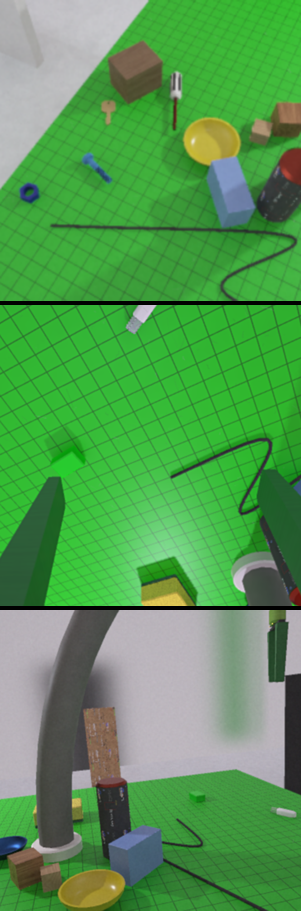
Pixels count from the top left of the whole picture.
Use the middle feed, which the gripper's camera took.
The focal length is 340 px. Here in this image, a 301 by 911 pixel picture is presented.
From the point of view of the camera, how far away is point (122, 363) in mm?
394

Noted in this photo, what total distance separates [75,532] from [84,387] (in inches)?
9.80

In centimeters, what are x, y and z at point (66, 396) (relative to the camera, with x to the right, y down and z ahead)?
(-10.2, -7.2, 41.4)

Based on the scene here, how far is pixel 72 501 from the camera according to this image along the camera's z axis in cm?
50.9

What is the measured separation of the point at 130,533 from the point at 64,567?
0.14 metres

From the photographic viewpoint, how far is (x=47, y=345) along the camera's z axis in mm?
379

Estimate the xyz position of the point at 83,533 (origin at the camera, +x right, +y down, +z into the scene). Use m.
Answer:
(-0.108, 0.126, 0.547)

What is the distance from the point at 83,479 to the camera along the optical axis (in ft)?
1.59

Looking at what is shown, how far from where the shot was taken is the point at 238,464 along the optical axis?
47.8cm

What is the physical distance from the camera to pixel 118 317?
1.200 feet

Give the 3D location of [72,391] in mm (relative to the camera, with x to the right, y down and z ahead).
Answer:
(-95, -77, 411)

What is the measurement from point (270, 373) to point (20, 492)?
1.215 feet

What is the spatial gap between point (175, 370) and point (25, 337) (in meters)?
0.17

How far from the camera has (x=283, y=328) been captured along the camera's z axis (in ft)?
1.25

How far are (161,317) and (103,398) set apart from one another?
11.5cm

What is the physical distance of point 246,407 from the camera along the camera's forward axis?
1.414 feet

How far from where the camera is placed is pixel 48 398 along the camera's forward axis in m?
0.41
